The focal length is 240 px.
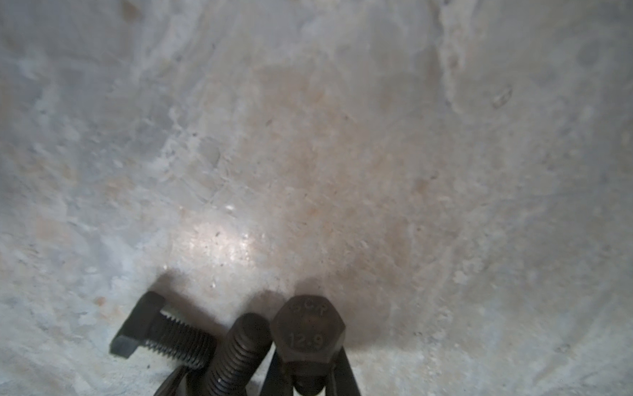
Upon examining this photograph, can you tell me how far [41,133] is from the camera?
0.070 metres

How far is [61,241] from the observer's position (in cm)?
8.1

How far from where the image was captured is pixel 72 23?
61mm

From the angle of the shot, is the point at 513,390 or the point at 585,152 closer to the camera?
the point at 585,152

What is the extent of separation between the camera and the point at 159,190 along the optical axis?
0.075 m

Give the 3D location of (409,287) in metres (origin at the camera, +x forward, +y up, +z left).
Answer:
(0.084, -0.030, -0.033)

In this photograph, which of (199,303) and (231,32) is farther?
(199,303)

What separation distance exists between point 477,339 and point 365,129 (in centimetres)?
8.7

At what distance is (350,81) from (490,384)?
0.125m

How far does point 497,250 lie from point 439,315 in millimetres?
30

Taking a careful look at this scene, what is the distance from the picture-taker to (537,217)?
0.075 meters

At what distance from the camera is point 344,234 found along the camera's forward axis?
7.8cm

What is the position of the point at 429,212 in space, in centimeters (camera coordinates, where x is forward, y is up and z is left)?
(7.5, -0.4, -3.5)

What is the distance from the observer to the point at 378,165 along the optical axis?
0.071 m

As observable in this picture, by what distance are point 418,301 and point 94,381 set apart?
0.150 meters

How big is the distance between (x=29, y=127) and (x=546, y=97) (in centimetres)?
14.3

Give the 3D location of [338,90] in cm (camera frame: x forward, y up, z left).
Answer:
(6.5, 2.6, -0.5)

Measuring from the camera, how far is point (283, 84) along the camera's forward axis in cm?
6.5

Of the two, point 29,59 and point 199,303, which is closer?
point 29,59

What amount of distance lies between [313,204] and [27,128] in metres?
0.086

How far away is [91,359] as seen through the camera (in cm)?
10.0
